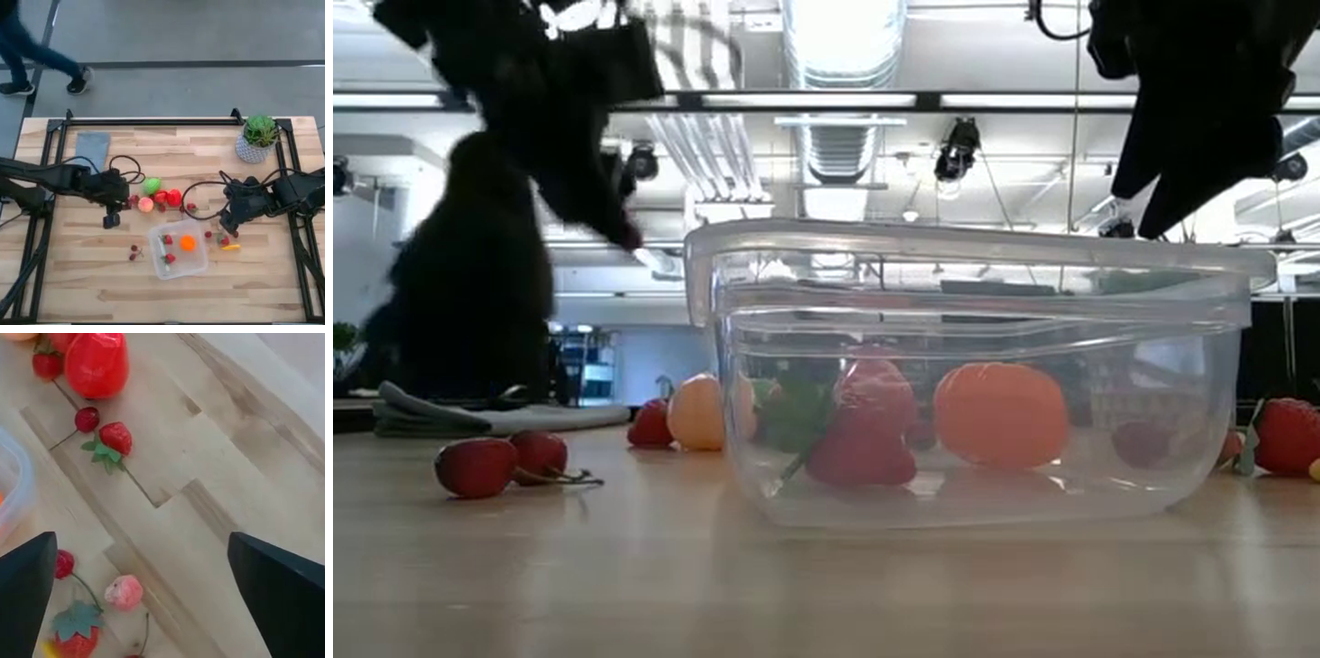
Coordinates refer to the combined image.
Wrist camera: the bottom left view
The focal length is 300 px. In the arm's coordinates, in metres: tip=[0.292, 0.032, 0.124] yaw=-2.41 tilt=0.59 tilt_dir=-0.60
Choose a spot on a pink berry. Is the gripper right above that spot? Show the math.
Pink berry: at (125, 591)
Spot straight below the gripper: (162, 552)
Offset right in the picture: about -0.027 m
Offset up in the picture: about -0.029 m
Picture right, in the arm's axes = (cos(yaw), sin(yaw)) = (cos(-2.41), sin(-2.41)) = (-0.744, -0.668)
Picture up, in the arm's axes = (-sin(yaw), cos(yaw)) = (0.668, -0.744)
Move = offset right * picture right + offset up * picture up = -0.027 * (-0.744, -0.668) + (-0.029) * (0.668, -0.744) = (0.001, 0.040) m
Goal = tip + move = (0.292, 0.032) + (0.001, 0.040) = (0.293, 0.072) m
Length of the move = sqrt(0.001^2 + 0.040^2) = 0.040 m
Lined up (within 0.02 m)? 0.040 >= 0.02, so no
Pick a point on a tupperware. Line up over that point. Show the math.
Tupperware: at (21, 481)
Spot straight below the gripper: (162, 552)
Offset right in the picture: about -0.088 m
Offset up in the picture: about 0.044 m
Picture right, in the arm's axes = (cos(yaw), sin(yaw)) = (cos(-2.41), sin(-2.41)) = (-0.744, -0.668)
Picture up, in the arm's axes = (-sin(yaw), cos(yaw)) = (0.668, -0.744)
Move = offset right * picture right + offset up * picture up = -0.088 * (-0.744, -0.668) + 0.044 * (0.668, -0.744) = (0.095, 0.026) m
Goal = tip + move = (0.292, 0.032) + (0.095, 0.026) = (0.387, 0.058) m
Length of the move = sqrt(0.095^2 + 0.026^2) = 0.098 m
Lined up to begin with (within 0.02 m)? 0.098 >= 0.02, so no
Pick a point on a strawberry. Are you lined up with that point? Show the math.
Strawberry: at (76, 631)
Spot straight below the gripper: (162, 552)
Offset right in the picture: about -0.061 m
Offset up in the picture: about -0.056 m
Picture right, in the arm's axes = (cos(yaw), sin(yaw)) = (cos(-2.41), sin(-2.41)) = (-0.744, -0.668)
Picture up, in the arm's axes = (-sin(yaw), cos(yaw)) = (0.668, -0.744)
Move = offset right * picture right + offset up * picture up = -0.061 * (-0.744, -0.668) + (-0.056) * (0.668, -0.744) = (0.008, 0.082) m
Goal = tip + move = (0.292, 0.032) + (0.008, 0.082) = (0.300, 0.114) m
Length of the move = sqrt(0.008^2 + 0.082^2) = 0.082 m
Lined up (within 0.02 m)? 0.082 >= 0.02, so no
